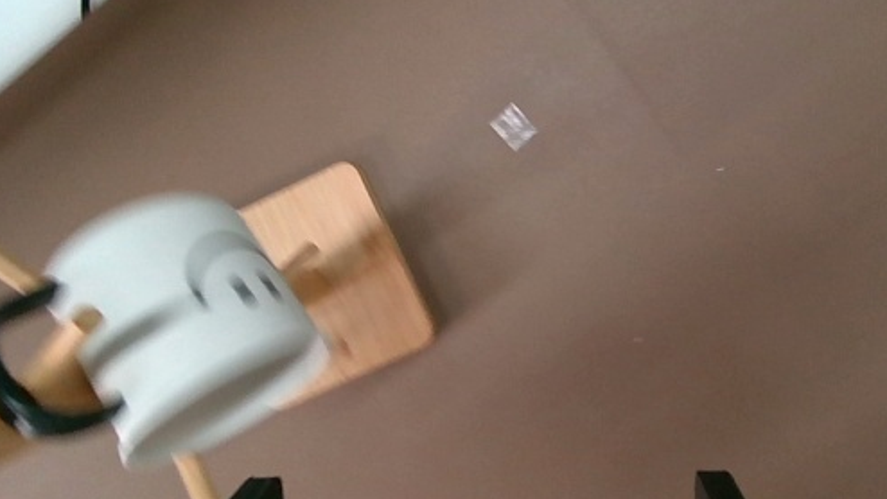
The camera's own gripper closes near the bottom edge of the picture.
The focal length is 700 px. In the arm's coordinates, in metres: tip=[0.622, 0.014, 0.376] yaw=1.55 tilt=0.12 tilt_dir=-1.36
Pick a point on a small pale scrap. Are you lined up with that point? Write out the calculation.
Small pale scrap: pixel (510, 124)
Spot straight below the gripper: (585, 248)
Offset right in the picture ≈ -0.057 m
Offset up in the picture ≈ 0.097 m
Picture right, in the arm's axes = (cos(yaw), sin(yaw)) = (cos(1.55), sin(1.55)) = (0.021, 1.000)
Picture up, in the arm's axes = (-sin(yaw), cos(yaw)) = (-1.000, 0.021)
Move = offset right × picture right + offset up × picture up = -0.057 × (0.021, 1.000) + 0.097 × (-1.000, 0.021) = (-0.098, -0.055) m
Target = tip + move = (0.622, 0.014) + (-0.098, -0.055) = (0.524, -0.041) m
Distance to move = √((-0.098)² + (-0.055)²) = 0.112 m
Lined up (within 0.02 m)? 0.112 ≥ 0.02, so no
